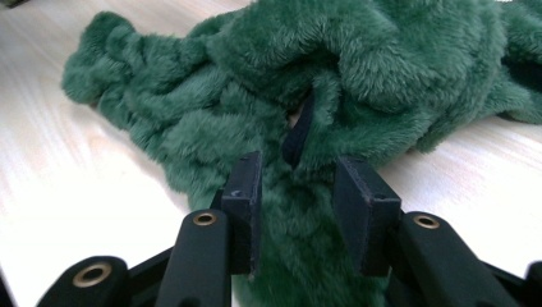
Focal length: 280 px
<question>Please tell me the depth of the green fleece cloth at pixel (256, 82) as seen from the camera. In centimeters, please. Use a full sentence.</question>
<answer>The estimated depth of the green fleece cloth at pixel (256, 82) from the camera is 14 centimeters.</answer>
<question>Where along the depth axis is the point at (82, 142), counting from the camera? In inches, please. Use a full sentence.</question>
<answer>The estimated depth of the point at (82, 142) from the camera is 7 inches.</answer>
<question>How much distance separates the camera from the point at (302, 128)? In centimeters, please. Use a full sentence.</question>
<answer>The distance from the camera to the point at (302, 128) is 11 centimeters.</answer>
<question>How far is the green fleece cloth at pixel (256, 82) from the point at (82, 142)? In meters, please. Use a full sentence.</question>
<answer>The distance separating the green fleece cloth at pixel (256, 82) and the point at (82, 142) is roughly 0.12 meters.</answer>
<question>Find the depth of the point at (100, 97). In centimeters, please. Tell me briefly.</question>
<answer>The point at (100, 97) sits 17 centimeters from the camera.</answer>
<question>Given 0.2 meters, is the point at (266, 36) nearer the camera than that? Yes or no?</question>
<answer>Yes.</answer>
